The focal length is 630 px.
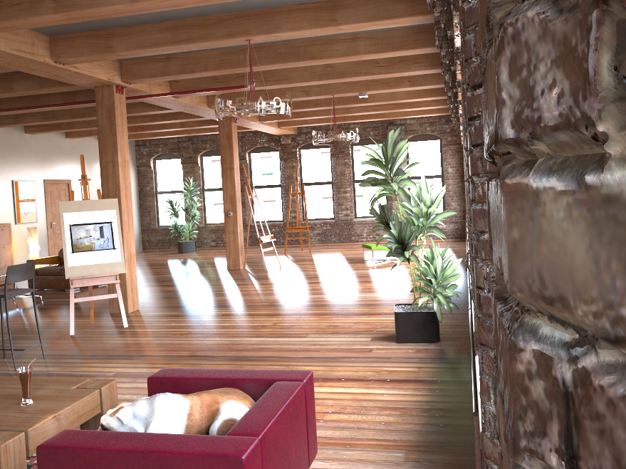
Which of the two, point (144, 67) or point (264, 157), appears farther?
point (264, 157)

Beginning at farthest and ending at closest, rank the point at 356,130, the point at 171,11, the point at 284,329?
the point at 356,130
the point at 284,329
the point at 171,11

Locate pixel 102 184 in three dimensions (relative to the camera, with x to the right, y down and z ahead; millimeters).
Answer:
(-2843, -675, 8496)

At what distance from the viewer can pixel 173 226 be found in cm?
1750

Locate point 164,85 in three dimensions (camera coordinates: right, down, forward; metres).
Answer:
(-2.27, -2.27, 9.52)

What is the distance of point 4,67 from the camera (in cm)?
712

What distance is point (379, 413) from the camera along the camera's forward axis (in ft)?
14.2

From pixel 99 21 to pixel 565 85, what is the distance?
22.7 ft

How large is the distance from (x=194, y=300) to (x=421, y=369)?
4.86m

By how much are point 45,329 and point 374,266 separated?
6.26 metres

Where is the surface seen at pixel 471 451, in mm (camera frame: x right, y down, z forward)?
(896, 1230, 3632)

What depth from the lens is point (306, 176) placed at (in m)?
17.5

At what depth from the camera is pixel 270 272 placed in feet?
39.9

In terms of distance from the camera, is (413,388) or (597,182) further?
(413,388)

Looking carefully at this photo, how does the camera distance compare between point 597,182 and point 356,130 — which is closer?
point 597,182

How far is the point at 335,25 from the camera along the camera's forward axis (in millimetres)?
6131

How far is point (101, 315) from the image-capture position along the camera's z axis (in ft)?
28.0

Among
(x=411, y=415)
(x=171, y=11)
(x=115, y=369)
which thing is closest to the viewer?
(x=411, y=415)

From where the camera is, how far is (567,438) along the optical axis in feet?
0.88

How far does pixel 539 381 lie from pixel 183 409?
2.80 metres

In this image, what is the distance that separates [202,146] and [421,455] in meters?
15.3

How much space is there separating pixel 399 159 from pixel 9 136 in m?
10.3

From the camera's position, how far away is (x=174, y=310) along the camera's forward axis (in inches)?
339
